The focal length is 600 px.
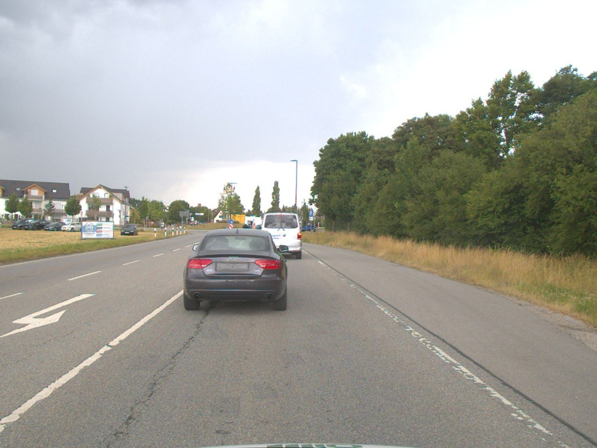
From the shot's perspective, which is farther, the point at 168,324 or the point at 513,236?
the point at 513,236

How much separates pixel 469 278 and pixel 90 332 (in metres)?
14.0

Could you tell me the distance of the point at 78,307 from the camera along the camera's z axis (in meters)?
11.0

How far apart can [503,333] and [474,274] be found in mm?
10610

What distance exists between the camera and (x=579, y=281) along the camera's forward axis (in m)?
17.1

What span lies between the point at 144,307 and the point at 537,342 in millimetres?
6637

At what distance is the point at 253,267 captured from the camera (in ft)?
32.2

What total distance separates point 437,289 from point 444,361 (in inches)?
340

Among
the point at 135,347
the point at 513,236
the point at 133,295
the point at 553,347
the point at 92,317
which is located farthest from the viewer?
the point at 513,236

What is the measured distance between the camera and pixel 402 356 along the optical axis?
7.02 metres

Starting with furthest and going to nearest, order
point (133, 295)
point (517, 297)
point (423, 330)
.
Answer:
point (517, 297) > point (133, 295) > point (423, 330)

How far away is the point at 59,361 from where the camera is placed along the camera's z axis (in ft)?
21.6

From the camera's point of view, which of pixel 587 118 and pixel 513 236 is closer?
pixel 587 118

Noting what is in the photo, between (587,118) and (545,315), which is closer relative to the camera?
(545,315)

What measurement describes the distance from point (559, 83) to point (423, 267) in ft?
90.7

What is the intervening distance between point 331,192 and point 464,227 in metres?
37.4

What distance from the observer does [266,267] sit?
977 cm

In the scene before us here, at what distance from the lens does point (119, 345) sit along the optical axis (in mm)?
7585

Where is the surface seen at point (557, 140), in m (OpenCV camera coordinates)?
(10.73, -3.32, 25.27)

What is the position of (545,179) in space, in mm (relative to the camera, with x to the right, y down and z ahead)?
(9653, -1670, 23795)

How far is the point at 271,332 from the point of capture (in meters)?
8.66

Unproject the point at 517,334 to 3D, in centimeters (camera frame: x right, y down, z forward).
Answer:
(320, 154, 889)

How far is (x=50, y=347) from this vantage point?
737 cm
